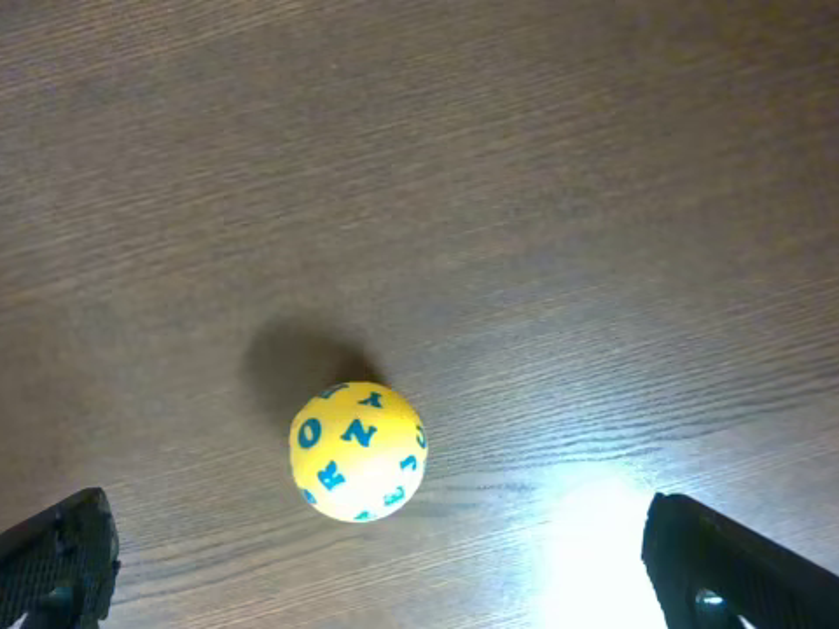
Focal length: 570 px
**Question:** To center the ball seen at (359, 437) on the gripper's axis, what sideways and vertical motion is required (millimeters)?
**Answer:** 13 mm left, 81 mm down

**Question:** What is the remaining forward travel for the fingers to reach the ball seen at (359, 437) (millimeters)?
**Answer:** Roughly 130 mm

